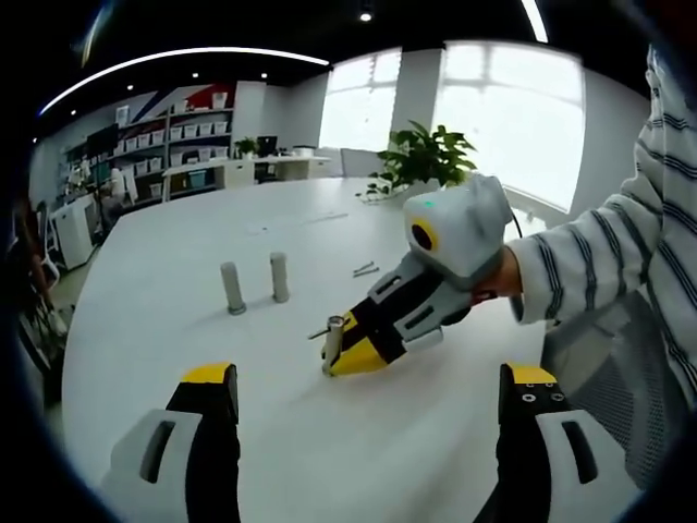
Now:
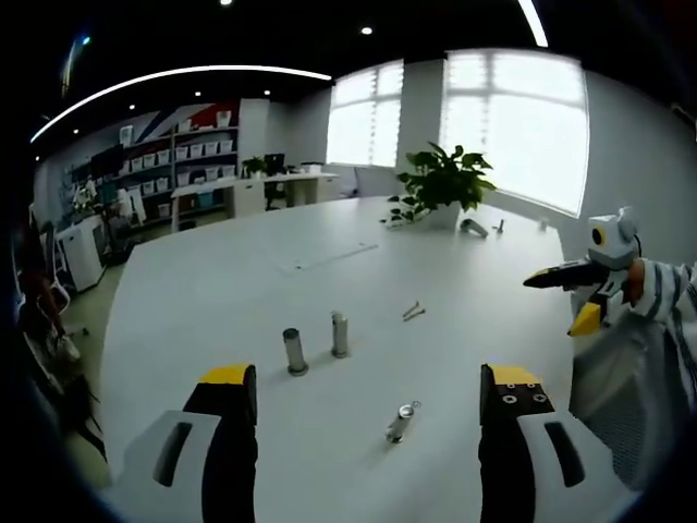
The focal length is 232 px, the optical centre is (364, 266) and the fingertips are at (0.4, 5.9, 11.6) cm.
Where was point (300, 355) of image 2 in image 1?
[238, 294]
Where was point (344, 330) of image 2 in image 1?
[281, 270]
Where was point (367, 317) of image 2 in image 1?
[317, 271]
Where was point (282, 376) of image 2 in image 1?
[221, 314]
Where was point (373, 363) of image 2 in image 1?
[311, 309]
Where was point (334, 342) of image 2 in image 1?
[274, 286]
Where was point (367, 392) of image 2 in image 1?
[298, 333]
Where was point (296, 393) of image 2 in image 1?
[230, 329]
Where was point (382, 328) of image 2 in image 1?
[330, 281]
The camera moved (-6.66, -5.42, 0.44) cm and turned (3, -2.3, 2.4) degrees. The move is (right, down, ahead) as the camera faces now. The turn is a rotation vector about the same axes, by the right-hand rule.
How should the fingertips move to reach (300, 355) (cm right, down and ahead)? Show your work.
Same point in image 1: (238, 294)
Lens distortion: too large to triangulate
Depth ≈ 25.2 cm
Right of the camera ≈ -7.6 cm
Down from the camera ≈ 10.4 cm
Offset = (right, down, depth) − fingertips = (-7.6, 10.4, 25.2) − (0.4, 5.9, 11.6) = (-8.0, 4.5, 13.6) cm
Between the fingers? no
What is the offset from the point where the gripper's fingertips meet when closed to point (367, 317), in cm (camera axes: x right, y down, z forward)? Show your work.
Same point in image 1: (317, 271)
Lens distortion: small
Without the rotation = (317, 271) rotated by (-3, 2.3, -2.4) degrees = (327, 285)
Disparity in x = 327 − 367 = -40 px
Pixels from centre = 327 − 364 = -37 px
Depth = (focal length × move right − pixels from centre × move ahead) / disparity = (232 × (-6.66) − (-37) × 0.44) / (-40) = (-1545.12 − (-16.28)) / (-40) = -1528.84 / (-40) = 38.2 cm
Right of the camera = (x − centre x) × depth / focal length = (367 − 364) × 38.2 / 232 = 0.5 cm
Down from the camera = (y − centre y) × depth / focal length = (317 − 266) × 38.2 / 232 = 8.4 cm
Offset = (right, down, depth) − fingertips = (0.5, 8.4, 38.2) − (0.4, 5.9, 11.6) = (0.1, 2.5, 26.6) cm
Between the fingers? no
